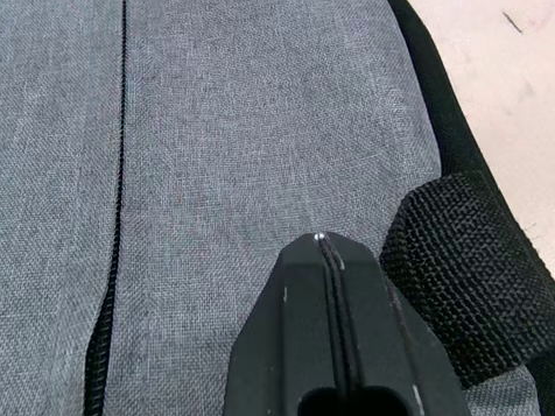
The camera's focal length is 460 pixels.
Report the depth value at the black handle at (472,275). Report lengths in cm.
8.6
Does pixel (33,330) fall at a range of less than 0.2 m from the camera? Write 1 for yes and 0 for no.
1
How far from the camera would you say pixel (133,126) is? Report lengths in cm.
11.6
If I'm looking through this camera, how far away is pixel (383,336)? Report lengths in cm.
6.3
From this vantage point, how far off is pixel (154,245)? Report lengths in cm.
9.9
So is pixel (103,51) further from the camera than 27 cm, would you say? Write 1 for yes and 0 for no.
0
